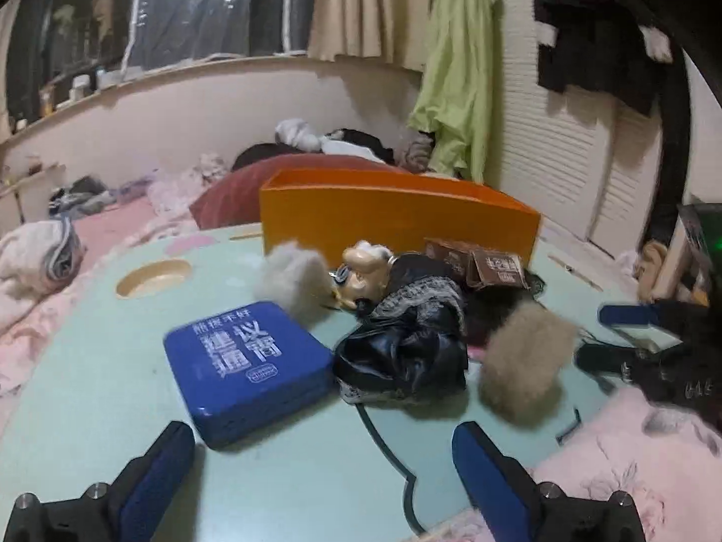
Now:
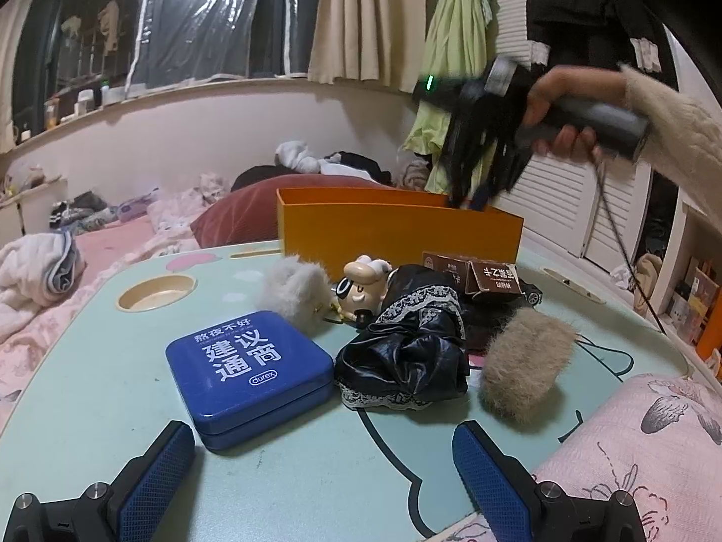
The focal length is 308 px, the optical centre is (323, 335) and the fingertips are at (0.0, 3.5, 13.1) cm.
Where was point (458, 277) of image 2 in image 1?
[460, 268]
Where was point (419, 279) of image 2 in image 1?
[419, 269]
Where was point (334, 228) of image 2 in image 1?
[334, 212]
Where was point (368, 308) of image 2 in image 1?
[368, 297]
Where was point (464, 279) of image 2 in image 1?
[466, 270]
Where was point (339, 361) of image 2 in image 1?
[337, 356]
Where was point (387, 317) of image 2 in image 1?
[385, 310]
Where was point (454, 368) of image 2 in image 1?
[454, 365]
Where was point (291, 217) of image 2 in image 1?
[288, 202]
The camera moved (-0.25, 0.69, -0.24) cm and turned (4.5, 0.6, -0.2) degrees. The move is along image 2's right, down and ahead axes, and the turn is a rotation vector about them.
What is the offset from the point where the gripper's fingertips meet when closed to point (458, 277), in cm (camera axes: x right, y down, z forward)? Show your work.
Match in image 1: (460, 268)
Lens distortion: too large to triangulate
Depth by eye ~ 14.9 cm
Right of the camera ~ 7.1 cm
Down from the camera ~ -3.0 cm
Offset = (right, down, depth) - fingertips = (7.1, -3.0, 14.9) - (0.0, 3.5, 13.1) = (7.1, -6.5, 1.8) cm
Would closing now pinch that exact spot? no
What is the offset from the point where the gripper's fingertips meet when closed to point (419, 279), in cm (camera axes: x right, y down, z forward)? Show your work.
Match in image 1: (419, 269)
Lens distortion: small
Without the rotation = (419, 269) rotated by (-4.5, -0.6, 0.2) degrees = (414, 294)
Parallax in y = 294 - 279 = 15 px
Pixels from centre = 294 - 335 = -41 px
Depth = (focal length * move down - pixels from centre * move ahead) / parallax = (308 * 0.69 - (-41) * (-0.24)) / 15 = (212.52 - 9.84) / 15 = 202.68 / 15 = 13.5 cm
Right of the camera ~ 4.4 cm
Down from the camera ~ -2.6 cm
Offset = (right, down, depth) - fingertips = (4.4, -2.6, 13.5) - (0.0, 3.5, 13.1) = (4.4, -6.1, 0.4) cm
Would closing now pinch that exact spot? no
